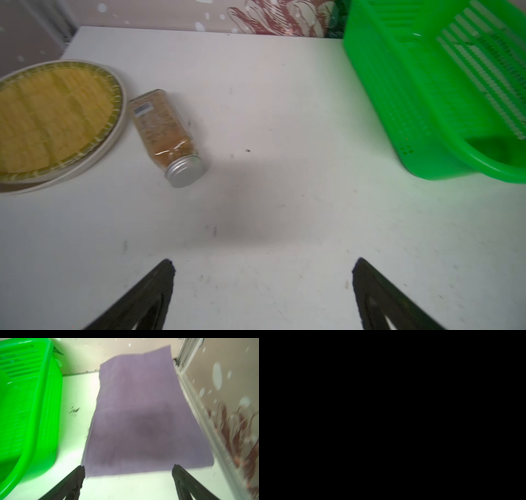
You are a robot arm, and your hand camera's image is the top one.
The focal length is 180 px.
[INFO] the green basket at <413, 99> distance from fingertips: 25.4 cm
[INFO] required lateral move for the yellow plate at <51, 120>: Left
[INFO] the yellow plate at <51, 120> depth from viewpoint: 25.0 cm
